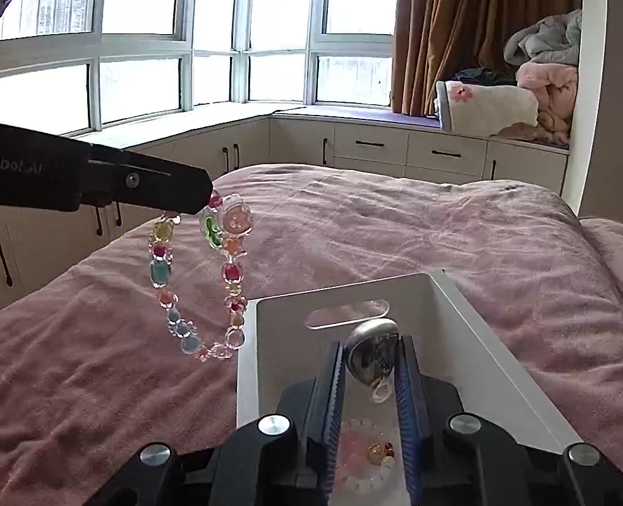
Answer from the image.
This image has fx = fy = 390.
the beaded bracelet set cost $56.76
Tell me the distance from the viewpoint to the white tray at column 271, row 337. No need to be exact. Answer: Approx. 14 inches.
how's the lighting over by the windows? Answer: it's very bright there, with the glass looking washed out by daylight.
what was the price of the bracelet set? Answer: it cost $56.76.
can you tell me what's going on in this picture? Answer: a black gripper holds a shiny silver piece over a white tray on a pink-covered bed, while another black arm dangles a colorful beaded bracelet nearby.
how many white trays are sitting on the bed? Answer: there's just one.
